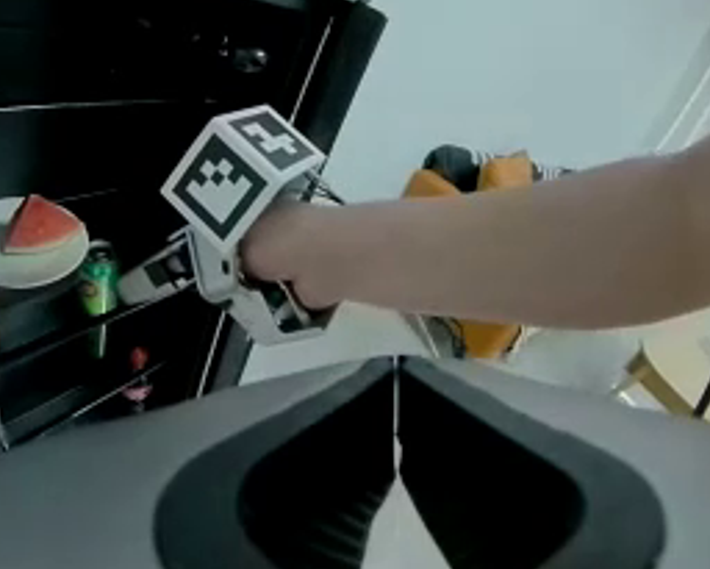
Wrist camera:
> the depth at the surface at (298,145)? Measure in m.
Looks like 0.287 metres.
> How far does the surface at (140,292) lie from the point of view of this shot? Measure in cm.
I'd say 34.4 centimetres.
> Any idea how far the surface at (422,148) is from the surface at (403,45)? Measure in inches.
roughly 18.7 inches
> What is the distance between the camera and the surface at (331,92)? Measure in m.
Maybe 0.417 metres.
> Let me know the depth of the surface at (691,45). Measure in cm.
I'd estimate 207.9 centimetres.
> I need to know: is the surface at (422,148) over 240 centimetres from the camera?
no
